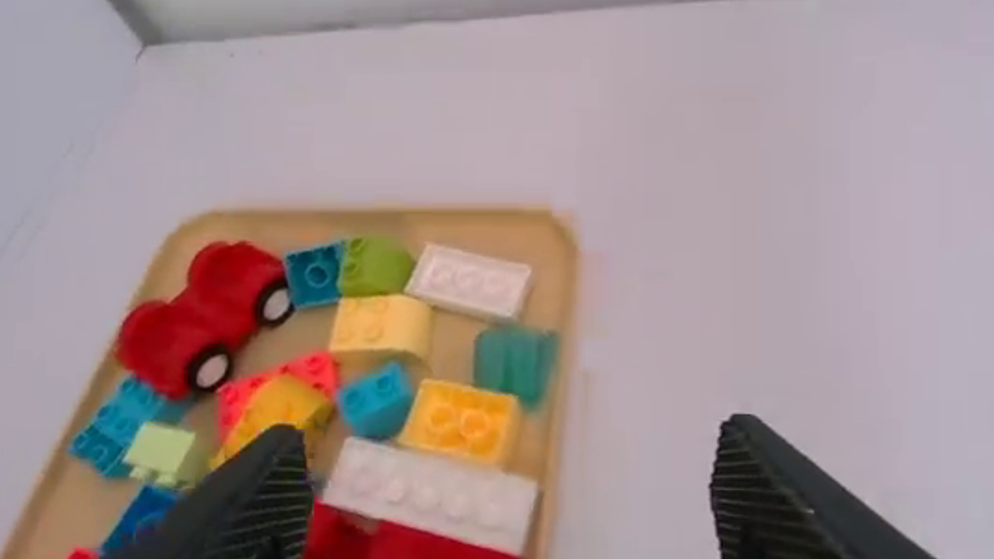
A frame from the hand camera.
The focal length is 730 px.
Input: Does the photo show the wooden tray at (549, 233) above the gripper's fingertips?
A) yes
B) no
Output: A) yes
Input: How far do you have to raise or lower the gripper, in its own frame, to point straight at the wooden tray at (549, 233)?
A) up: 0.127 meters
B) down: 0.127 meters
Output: B) down: 0.127 meters
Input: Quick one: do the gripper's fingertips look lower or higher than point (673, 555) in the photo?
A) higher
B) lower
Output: A) higher
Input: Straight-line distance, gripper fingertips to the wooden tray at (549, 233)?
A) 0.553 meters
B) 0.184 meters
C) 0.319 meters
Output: C) 0.319 meters
